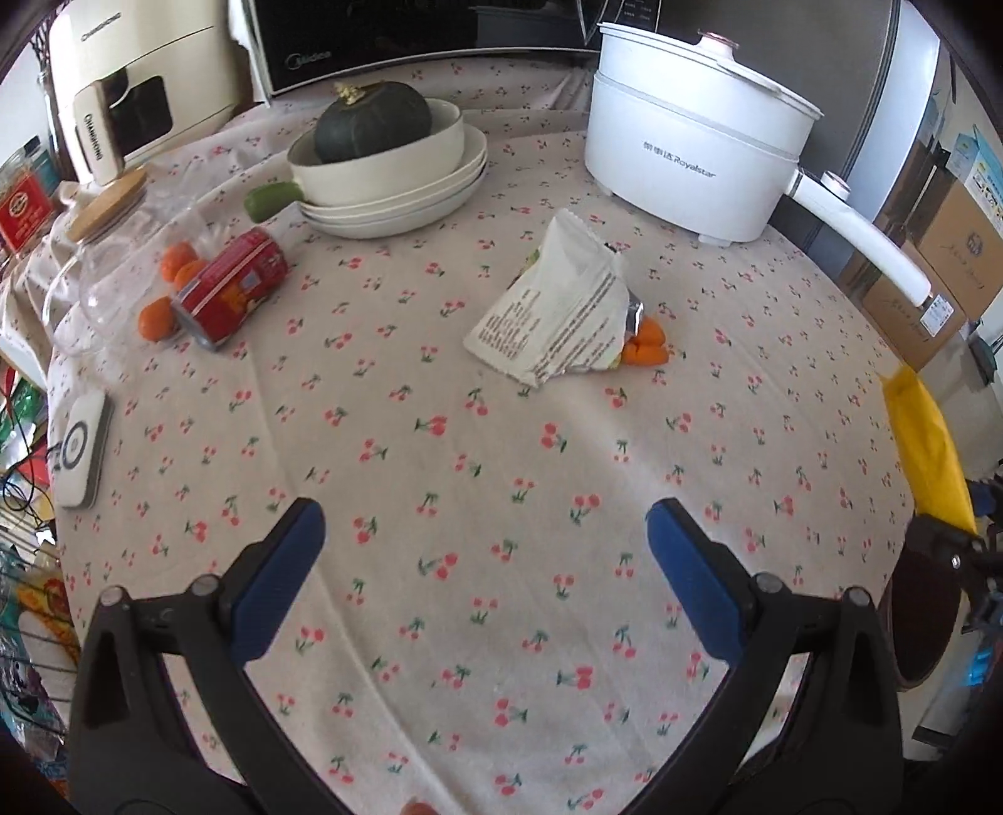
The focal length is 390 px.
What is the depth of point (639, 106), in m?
0.23
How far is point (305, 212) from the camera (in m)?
0.26
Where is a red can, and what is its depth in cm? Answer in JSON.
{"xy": [249, 270], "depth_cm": 21.9}
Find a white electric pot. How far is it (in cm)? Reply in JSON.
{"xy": [694, 136], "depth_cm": 22.2}
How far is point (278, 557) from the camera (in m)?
0.08
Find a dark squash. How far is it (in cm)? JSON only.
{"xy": [377, 117], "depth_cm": 22.6}
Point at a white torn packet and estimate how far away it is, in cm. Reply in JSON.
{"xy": [562, 315], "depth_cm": 20.0}
